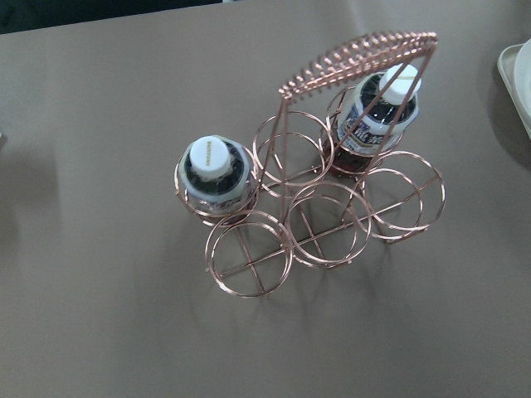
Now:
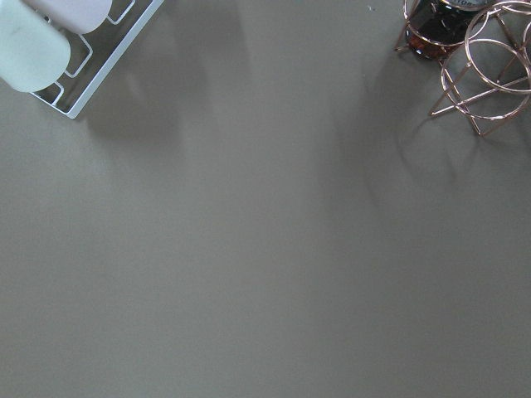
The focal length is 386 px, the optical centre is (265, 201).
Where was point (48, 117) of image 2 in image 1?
out of view
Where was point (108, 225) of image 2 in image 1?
out of view
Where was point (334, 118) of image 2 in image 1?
[135, 278]
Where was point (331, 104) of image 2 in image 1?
[133, 263]
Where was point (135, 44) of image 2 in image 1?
out of view
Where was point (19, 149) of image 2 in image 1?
out of view
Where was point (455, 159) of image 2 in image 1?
[239, 318]
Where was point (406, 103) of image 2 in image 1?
[201, 263]
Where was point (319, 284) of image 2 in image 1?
out of view
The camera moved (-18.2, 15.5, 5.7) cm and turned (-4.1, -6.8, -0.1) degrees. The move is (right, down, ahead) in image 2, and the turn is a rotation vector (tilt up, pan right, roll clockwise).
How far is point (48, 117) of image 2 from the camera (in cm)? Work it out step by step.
Match in image 1: out of view, so can't triangulate
Depth by eye ≈ 47.3 cm
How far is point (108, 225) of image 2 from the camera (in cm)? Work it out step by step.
Match in image 1: out of view, so can't triangulate
Depth by eye ≈ 44.0 cm
